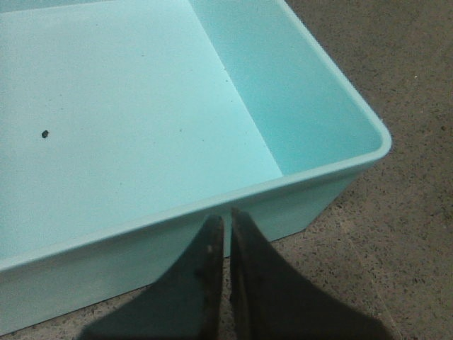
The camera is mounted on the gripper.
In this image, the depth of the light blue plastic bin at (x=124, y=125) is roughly 277 millimeters.
